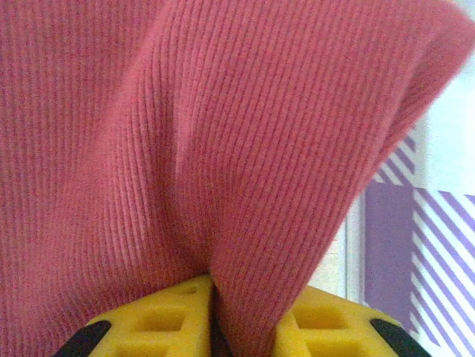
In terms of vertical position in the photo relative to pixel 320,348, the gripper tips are further up.
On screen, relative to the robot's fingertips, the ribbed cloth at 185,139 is higher.
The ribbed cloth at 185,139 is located 5.2 cm from the end effector's fingertips.
